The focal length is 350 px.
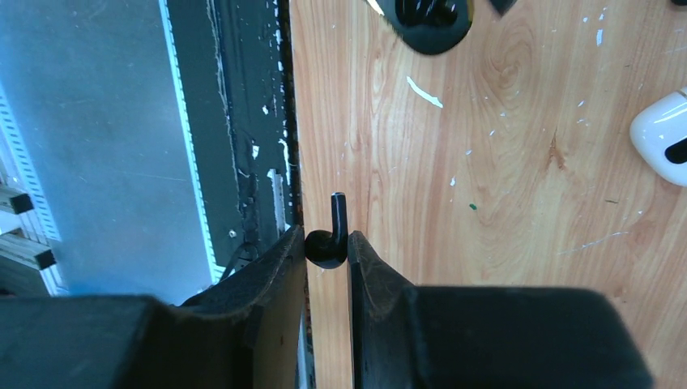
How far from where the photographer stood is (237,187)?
0.36 meters

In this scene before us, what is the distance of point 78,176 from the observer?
0.49 m

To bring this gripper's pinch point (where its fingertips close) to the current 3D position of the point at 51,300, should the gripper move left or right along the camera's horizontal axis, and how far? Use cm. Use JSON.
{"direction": "left", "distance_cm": 2.2}

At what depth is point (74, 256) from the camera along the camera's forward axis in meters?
0.58

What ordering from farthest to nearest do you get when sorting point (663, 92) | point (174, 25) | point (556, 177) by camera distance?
point (174, 25) → point (556, 177) → point (663, 92)

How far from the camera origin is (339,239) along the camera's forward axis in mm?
135

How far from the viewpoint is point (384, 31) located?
0.25 metres

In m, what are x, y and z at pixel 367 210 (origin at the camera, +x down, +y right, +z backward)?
(0.016, 0.024, -0.312)

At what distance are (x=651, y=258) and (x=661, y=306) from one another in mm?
39

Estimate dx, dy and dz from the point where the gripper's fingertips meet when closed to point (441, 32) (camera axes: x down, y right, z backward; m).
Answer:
(-0.063, 0.034, 0.053)

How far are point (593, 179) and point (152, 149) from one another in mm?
422

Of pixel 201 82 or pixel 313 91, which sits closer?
pixel 313 91

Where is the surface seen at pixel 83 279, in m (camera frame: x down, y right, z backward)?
(0.151, -0.448, -0.600)

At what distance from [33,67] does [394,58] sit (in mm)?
470

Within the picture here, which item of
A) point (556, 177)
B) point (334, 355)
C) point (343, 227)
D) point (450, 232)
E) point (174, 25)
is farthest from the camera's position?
point (334, 355)

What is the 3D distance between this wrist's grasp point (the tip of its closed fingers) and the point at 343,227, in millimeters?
15

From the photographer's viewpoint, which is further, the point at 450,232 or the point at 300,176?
the point at 300,176

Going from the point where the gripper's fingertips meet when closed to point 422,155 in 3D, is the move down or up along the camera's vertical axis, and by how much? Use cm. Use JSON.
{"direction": "up", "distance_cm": 4.7}

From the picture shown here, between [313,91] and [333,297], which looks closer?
[313,91]

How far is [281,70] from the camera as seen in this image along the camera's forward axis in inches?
11.71

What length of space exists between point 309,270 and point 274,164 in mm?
119

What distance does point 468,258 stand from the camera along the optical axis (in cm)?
28.8

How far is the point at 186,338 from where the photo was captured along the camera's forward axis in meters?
0.04

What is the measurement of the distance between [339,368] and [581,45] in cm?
38.6

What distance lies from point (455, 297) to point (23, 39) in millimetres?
591

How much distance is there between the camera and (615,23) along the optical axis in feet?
0.65

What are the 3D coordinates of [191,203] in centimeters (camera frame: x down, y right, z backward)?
(1.3, -17.3, -40.5)
